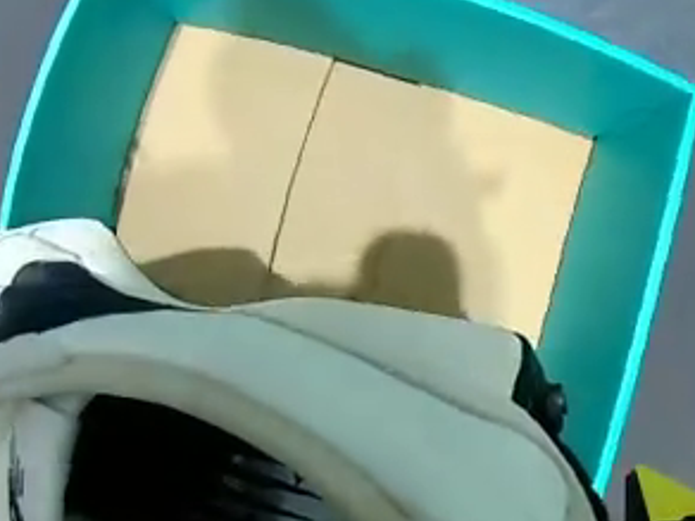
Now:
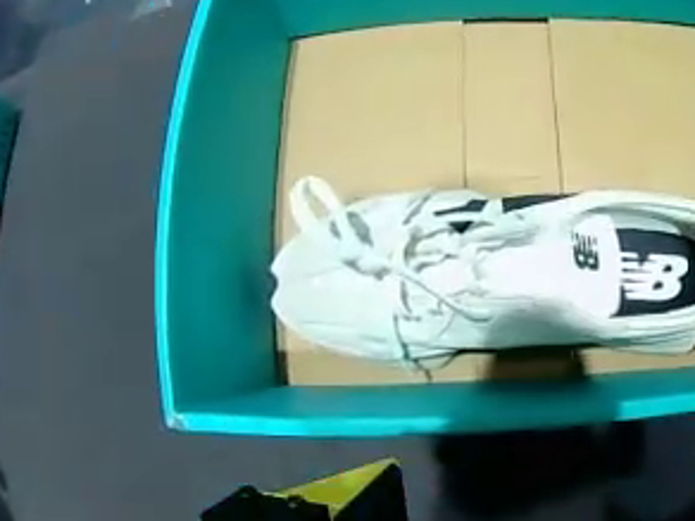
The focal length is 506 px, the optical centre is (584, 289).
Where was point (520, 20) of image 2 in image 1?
[391, 76]
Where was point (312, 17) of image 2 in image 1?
[195, 12]
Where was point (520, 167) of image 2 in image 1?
[332, 241]
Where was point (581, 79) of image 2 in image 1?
[426, 162]
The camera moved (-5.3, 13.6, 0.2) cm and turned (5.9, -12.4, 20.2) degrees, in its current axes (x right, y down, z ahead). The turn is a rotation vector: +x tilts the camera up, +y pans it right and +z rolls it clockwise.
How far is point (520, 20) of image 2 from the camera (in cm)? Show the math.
In image 1: (391, 76)
Lens distortion: too large to triangulate
Estimated depth ≈ 36.0 cm
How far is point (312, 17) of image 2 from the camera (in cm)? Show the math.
In image 1: (195, 12)
Lens distortion: too large to triangulate
Estimated depth ≈ 30.8 cm
